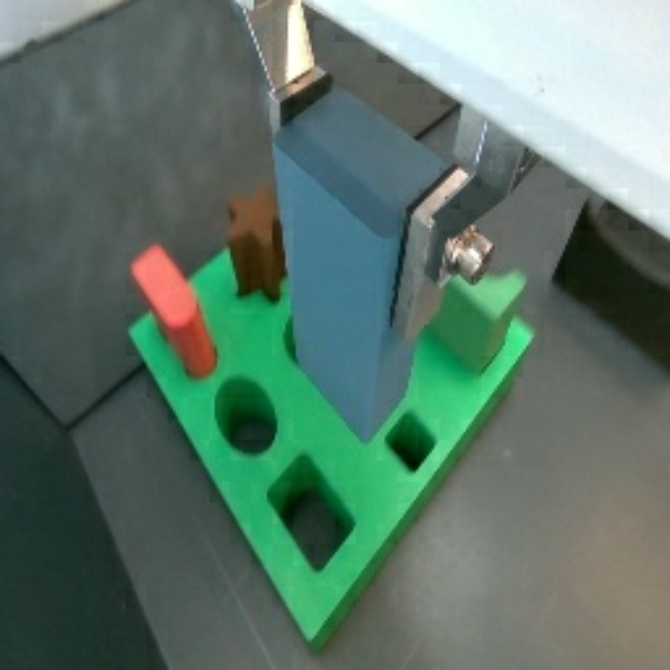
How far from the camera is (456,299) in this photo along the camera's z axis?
0.913ft

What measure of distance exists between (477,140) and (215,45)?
14.51 inches

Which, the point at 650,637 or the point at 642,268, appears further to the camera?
the point at 642,268

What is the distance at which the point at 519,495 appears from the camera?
308mm

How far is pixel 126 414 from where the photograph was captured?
0.355 metres

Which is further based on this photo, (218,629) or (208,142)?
(208,142)

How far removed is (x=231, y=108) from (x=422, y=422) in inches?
11.43

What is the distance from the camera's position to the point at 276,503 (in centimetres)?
28.6

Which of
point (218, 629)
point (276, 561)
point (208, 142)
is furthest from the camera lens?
point (208, 142)

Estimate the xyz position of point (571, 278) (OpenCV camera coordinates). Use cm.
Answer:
(23.0, -4.2, 38.2)

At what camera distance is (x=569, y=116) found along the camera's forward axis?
2.46 inches

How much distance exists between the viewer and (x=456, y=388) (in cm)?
29.5

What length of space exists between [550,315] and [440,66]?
1.185 feet

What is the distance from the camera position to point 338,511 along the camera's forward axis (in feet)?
0.928

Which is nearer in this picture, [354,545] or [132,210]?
[354,545]

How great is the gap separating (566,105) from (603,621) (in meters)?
0.302

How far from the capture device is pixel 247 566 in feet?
0.966

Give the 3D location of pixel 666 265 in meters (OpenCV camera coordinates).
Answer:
(0.325, -0.052, 0.389)

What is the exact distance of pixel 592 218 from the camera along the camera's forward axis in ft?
1.124

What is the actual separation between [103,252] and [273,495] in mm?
223

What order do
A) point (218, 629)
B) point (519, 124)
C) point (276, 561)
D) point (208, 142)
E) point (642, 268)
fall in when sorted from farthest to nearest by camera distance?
point (208, 142), point (642, 268), point (218, 629), point (276, 561), point (519, 124)

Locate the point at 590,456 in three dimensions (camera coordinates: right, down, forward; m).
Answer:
(0.207, 0.070, 0.319)

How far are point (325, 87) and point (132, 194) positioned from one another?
28.1cm
